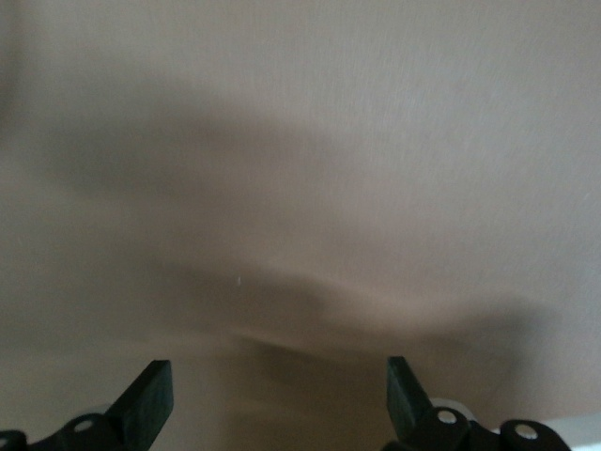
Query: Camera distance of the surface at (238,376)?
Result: That's 7.6 inches.
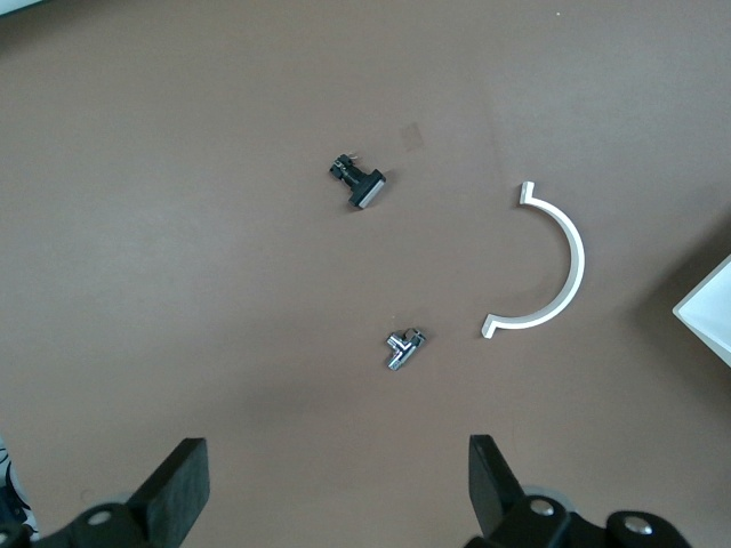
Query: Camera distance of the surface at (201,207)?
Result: That's 22.2 inches.
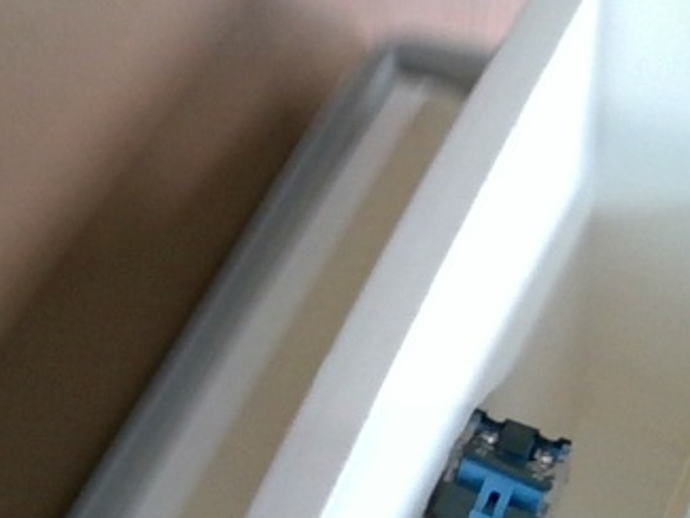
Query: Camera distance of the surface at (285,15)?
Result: That's 8.9 inches.
